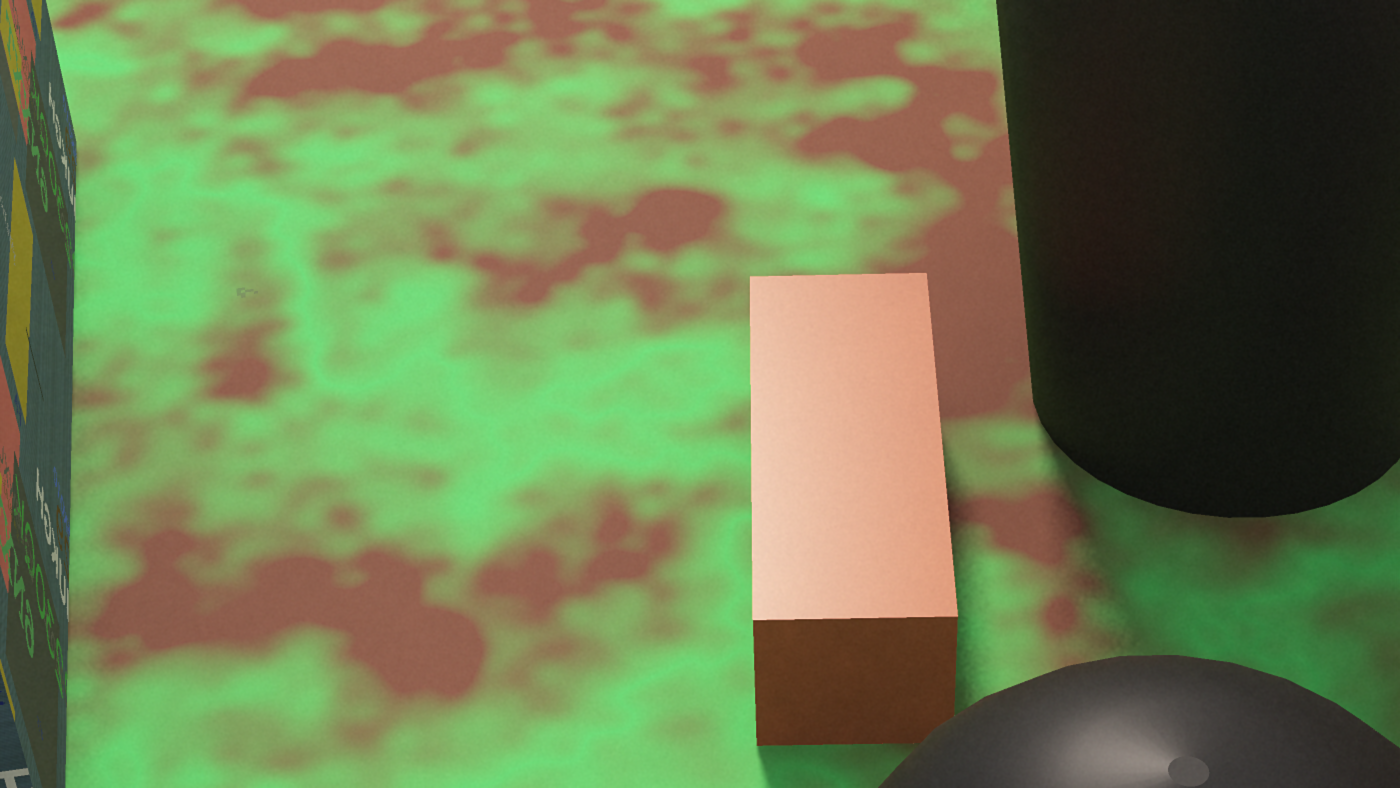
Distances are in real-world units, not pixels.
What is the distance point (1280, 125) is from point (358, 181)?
16.3cm

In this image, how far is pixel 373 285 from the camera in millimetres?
398

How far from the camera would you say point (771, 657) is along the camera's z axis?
316 mm

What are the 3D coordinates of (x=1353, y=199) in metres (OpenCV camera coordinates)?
(0.075, -0.022, 0.315)

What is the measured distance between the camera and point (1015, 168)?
34.5cm

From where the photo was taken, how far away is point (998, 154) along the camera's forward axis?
41.9cm

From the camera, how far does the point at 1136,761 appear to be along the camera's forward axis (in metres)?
0.233

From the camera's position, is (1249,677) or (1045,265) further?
(1045,265)

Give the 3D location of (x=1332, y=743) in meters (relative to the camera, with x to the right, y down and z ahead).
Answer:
(0.055, 0.030, 0.238)

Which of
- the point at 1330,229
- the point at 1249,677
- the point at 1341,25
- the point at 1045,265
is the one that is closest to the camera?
the point at 1249,677

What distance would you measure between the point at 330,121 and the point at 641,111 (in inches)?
1.93

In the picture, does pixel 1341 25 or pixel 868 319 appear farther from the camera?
pixel 868 319

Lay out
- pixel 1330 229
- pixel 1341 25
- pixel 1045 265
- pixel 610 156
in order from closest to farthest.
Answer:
1. pixel 1341 25
2. pixel 1330 229
3. pixel 1045 265
4. pixel 610 156

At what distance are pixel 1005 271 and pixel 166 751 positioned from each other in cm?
14.1

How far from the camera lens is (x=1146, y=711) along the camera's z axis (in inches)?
9.37

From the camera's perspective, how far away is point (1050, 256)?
34.2 cm

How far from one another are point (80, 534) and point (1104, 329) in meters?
0.135

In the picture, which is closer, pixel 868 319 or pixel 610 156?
pixel 868 319

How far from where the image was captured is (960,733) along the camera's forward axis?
247 millimetres

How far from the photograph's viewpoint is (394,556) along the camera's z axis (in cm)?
35.4

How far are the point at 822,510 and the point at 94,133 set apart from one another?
162mm

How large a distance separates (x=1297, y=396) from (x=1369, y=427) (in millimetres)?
15

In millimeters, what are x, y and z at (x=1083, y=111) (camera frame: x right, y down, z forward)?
(45, -33, 319)
